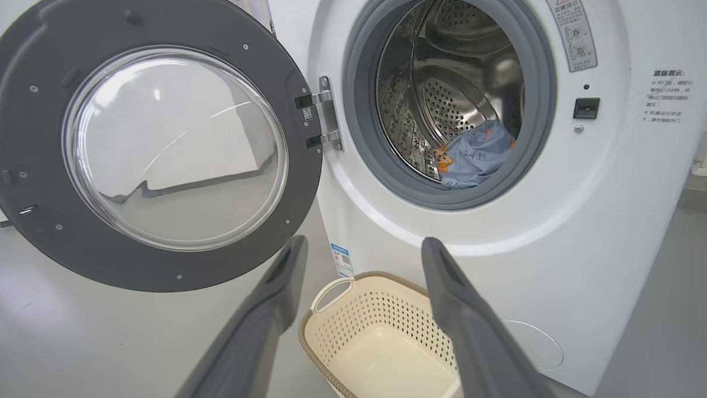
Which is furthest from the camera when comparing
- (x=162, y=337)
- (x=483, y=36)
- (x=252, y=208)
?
(x=162, y=337)

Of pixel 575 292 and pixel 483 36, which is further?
pixel 483 36

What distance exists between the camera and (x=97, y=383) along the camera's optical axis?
61.1 cm

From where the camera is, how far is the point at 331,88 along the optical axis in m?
0.514

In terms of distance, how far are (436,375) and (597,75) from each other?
513mm

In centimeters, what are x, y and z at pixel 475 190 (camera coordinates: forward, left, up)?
(42.5, -18.0, 1.3)

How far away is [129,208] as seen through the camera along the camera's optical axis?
37.5 centimetres

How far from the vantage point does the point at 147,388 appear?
1.930ft

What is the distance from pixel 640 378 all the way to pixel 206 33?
0.848 metres

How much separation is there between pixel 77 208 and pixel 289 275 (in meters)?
0.436

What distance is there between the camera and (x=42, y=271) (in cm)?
105.8

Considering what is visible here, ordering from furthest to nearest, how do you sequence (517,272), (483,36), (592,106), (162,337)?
(162,337), (483,36), (517,272), (592,106)

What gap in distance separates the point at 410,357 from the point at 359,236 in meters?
0.258

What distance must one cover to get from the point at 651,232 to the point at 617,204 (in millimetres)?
42

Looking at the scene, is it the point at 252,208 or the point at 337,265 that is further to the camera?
the point at 337,265

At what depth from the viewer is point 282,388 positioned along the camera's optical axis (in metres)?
0.552

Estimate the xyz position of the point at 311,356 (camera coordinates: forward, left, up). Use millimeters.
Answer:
(471, 68, -255)

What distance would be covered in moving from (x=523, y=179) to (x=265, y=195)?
39.1cm

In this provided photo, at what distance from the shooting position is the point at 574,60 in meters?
0.281

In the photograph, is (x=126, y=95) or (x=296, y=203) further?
(x=296, y=203)

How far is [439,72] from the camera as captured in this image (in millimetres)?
684

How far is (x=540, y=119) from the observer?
1.058 feet

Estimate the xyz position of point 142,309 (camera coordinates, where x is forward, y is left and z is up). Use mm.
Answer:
(811, 597, -314)
